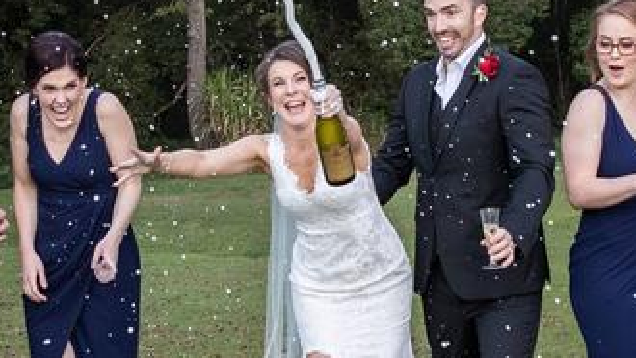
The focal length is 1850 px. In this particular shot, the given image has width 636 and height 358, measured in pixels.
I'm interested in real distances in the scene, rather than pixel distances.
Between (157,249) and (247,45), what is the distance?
14.3 meters

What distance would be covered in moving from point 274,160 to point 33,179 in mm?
1029

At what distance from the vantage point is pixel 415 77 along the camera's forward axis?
7.16 metres

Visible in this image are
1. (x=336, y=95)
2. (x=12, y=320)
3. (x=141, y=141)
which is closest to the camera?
(x=336, y=95)

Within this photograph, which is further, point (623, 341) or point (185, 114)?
point (185, 114)

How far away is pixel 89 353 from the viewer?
7.20m

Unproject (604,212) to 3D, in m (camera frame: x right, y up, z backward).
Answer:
(1.06, -0.12, -6.79)

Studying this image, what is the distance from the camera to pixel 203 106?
108 feet

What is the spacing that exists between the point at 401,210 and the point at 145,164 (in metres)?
16.1

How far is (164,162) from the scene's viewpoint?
664 centimetres

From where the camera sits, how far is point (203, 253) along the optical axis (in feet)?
68.5

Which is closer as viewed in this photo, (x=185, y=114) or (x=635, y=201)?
(x=635, y=201)

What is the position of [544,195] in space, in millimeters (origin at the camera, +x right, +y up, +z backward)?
(812, -59, -6610)

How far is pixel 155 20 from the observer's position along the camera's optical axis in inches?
1394

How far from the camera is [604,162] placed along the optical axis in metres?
6.77

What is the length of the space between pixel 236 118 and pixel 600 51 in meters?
25.1

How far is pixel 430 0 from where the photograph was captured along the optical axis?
6.88m

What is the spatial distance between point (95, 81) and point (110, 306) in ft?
92.9

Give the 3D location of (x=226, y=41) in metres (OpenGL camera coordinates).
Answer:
(-1.73, 2.61, -34.91)

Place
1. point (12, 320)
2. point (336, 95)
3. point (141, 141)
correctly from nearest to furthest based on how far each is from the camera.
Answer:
1. point (336, 95)
2. point (12, 320)
3. point (141, 141)

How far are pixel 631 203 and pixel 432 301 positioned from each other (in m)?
0.87

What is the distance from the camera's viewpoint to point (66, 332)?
717cm

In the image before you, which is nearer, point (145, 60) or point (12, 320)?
point (12, 320)
